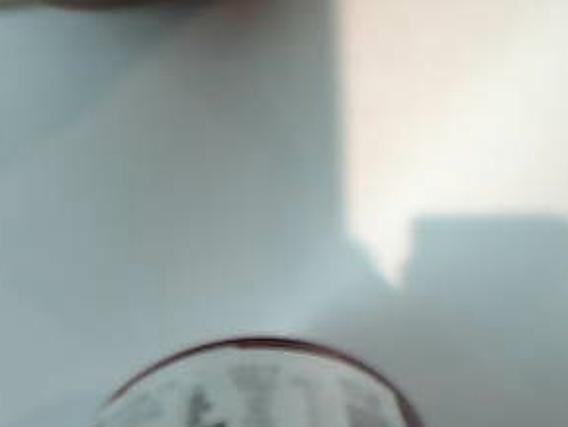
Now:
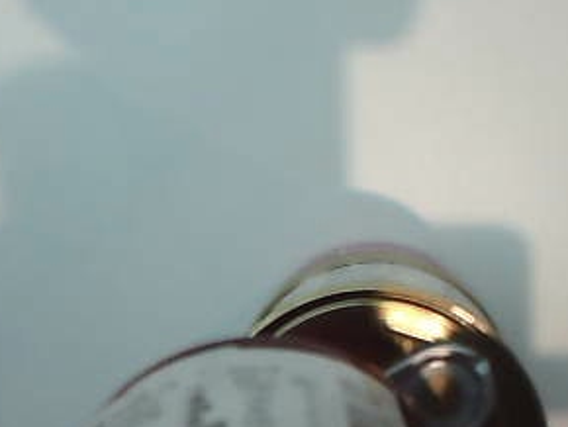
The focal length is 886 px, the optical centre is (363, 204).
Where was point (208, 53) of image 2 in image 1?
out of view
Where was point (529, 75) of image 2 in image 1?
out of view
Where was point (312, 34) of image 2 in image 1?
out of view
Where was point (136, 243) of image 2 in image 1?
out of view
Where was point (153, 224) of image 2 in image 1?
out of view
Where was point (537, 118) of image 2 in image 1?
out of view
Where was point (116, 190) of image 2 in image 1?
out of view
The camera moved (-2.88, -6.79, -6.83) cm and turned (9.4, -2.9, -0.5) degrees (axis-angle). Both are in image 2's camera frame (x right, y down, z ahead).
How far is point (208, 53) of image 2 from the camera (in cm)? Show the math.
Match in image 1: out of view, so can't triangulate
Depth ≈ 20.2 cm
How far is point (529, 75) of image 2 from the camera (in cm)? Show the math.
Match in image 1: out of view, so can't triangulate
Depth ≈ 20.3 cm
